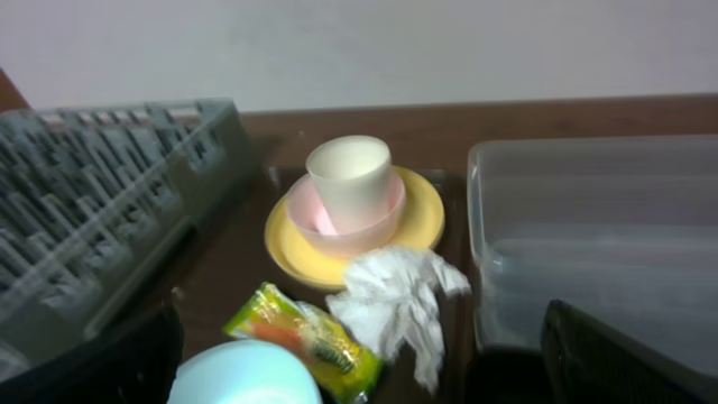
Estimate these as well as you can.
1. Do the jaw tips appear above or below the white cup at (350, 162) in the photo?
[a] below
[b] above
[a]
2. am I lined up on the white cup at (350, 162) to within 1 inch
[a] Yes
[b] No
[b]
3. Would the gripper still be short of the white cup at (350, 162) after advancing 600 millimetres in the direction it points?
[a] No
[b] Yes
[a]
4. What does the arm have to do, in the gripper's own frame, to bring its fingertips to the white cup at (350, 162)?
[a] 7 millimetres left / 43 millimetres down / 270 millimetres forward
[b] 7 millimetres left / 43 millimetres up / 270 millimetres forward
[a]
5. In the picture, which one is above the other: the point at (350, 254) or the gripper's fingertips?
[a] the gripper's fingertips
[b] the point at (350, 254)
[b]
